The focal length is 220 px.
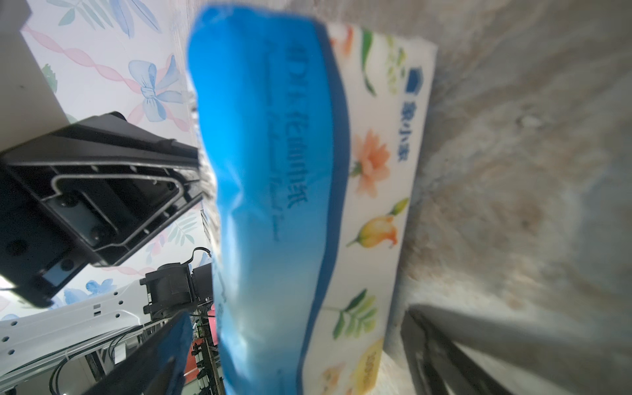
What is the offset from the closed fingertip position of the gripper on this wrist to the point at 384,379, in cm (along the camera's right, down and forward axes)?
(4.4, 4.1, 2.4)

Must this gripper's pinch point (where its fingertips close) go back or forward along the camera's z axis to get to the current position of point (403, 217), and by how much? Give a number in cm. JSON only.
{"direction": "back", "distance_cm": 1.9}

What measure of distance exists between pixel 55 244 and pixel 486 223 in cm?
19.5

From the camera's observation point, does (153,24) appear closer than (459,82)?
No

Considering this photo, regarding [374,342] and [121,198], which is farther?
[121,198]

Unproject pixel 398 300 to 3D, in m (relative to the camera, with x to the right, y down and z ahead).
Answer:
(0.044, 0.044, 0.101)

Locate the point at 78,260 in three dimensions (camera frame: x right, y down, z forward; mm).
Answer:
(-127, 33, 126)

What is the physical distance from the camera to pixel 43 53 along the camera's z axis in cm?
48.7

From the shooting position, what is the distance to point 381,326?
92 millimetres

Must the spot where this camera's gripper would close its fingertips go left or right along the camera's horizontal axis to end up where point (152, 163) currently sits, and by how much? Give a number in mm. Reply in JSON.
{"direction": "left", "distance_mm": 70}

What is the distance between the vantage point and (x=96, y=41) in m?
0.53

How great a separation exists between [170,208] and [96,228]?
4.1 centimetres

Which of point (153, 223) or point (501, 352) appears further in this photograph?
point (153, 223)

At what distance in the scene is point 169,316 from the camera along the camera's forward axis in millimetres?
420

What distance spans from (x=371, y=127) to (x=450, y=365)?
0.07 metres

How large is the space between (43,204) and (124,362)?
89 mm

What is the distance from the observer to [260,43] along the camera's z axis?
0.05m

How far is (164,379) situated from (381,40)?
0.399 ft

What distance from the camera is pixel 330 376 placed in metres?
0.09

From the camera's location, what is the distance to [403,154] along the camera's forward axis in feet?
0.22

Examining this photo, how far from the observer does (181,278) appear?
0.45 meters

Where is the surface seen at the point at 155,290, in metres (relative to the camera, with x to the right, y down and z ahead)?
(-0.271, 0.160, 0.412)

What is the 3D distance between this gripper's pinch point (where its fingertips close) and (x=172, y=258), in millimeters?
763

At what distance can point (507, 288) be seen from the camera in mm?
66

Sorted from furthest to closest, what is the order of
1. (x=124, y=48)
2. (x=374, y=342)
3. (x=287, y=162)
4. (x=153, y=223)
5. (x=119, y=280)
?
(x=119, y=280) > (x=124, y=48) > (x=153, y=223) > (x=374, y=342) > (x=287, y=162)

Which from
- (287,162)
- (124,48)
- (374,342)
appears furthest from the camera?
(124,48)

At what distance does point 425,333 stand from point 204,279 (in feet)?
1.55
